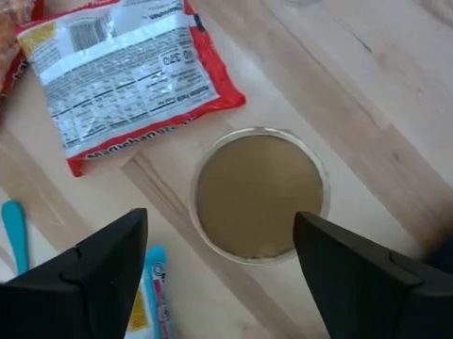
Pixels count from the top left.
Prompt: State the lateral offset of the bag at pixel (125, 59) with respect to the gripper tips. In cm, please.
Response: 5.5 cm left

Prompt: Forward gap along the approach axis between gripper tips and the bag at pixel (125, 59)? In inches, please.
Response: approx. 4.5 in

